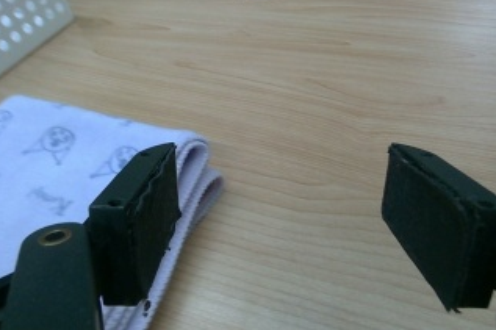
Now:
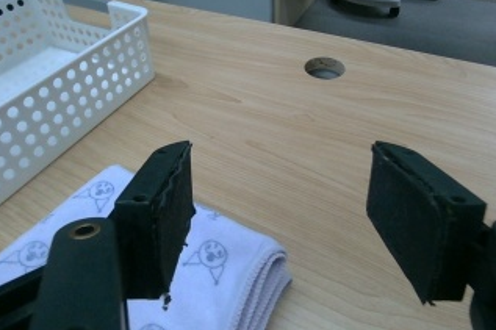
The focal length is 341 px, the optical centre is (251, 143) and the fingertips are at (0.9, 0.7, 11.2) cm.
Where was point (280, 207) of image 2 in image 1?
[213, 116]
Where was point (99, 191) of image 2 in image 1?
out of view
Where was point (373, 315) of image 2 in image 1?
[318, 203]
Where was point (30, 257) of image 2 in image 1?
out of view
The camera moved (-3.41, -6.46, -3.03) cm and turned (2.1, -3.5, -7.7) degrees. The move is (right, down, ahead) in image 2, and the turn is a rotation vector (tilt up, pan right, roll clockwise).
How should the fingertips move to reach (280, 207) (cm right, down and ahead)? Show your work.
Match in image 1: (213, 116)
Lens distortion: small
Corrected for the turn = (213, 116) rotated by (-2.1, 3.5, 7.7) degrees = (237, 125)
Shift in y = 125 - 207 = -82 px
Pixels from centre = 125 - 143 = -18 px
Depth = (focal length · move down - pixels from centre · move ahead) / shift = (341 · (-6.46) - (-18) · (-3.03)) / (-82) = (-2202.86 - 54.54) / (-82) = -2257.4 / (-82) = 27.5 cm
Right of the camera = (x - centre x) · depth / focal length = (280 - 251) · 27.5 / 341 = 2.3 cm
Down from the camera = (y - centre y) · depth / focal length = (207 - 143) · 27.5 / 341 = 5.2 cm
From the fingertips = (right, down, depth) - fingertips = (2.3, 5.2, 27.5) - (0.9, 0.7, 11.2) = (1.4, 4.5, 16.3) cm
Is that point where the fingertips would close? no
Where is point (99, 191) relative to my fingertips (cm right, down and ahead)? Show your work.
Match in image 1: out of view, so can't triangulate
Estimated depth ≈ 25.9 cm
Right of the camera = (x - centre x) · depth / focal length = (99 - 251) · 25.9 / 341 = -11.5 cm
Down from the camera = (y - centre y) · depth / focal length = (191 - 143) · 25.9 / 341 = 3.6 cm
From the fingertips = (right, down, depth) - fingertips = (-11.5, 3.6, 25.9) - (0.9, 0.7, 11.2) = (-12.4, 2.9, 14.7) cm
Is that point where the fingertips would close? no
